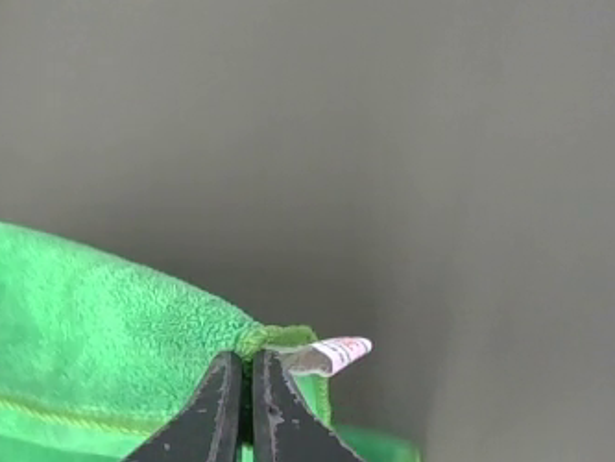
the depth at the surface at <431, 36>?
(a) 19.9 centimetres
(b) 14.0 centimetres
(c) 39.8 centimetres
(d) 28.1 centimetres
(c) 39.8 centimetres
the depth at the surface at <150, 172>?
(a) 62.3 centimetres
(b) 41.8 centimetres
(b) 41.8 centimetres
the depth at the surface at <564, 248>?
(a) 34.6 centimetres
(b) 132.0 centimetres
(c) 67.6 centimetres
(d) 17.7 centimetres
(a) 34.6 centimetres
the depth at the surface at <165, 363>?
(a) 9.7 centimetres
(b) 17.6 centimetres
(b) 17.6 centimetres
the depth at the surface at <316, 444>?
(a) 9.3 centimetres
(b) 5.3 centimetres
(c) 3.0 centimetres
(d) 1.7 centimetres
(a) 9.3 centimetres
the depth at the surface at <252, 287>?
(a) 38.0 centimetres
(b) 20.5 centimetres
(a) 38.0 centimetres
